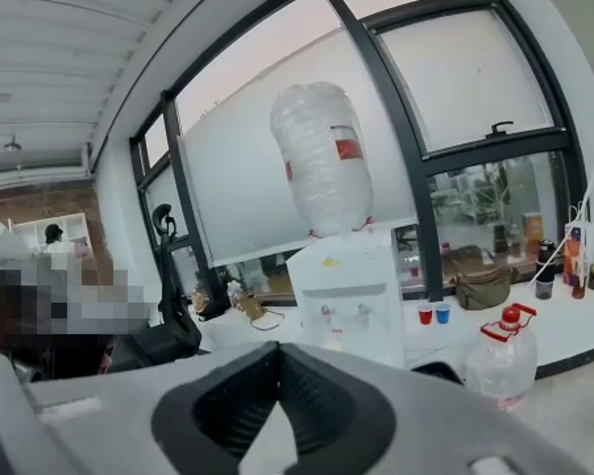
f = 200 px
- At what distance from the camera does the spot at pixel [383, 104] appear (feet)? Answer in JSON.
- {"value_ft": 3.0}
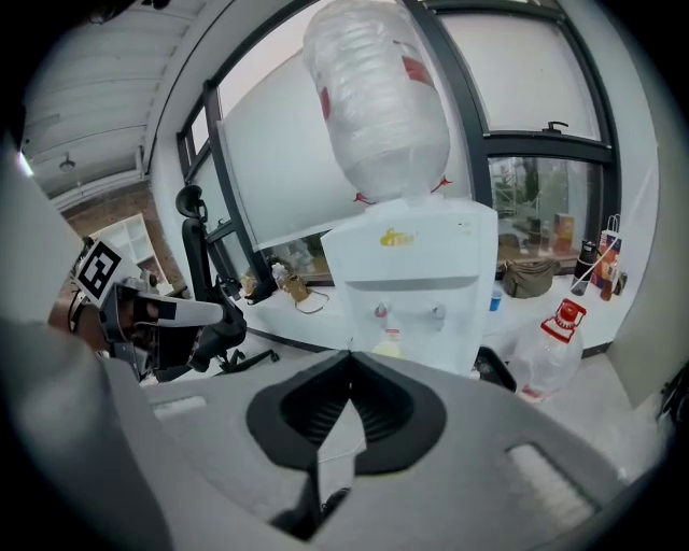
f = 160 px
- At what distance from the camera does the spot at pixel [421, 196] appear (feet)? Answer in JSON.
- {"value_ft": 0.8}
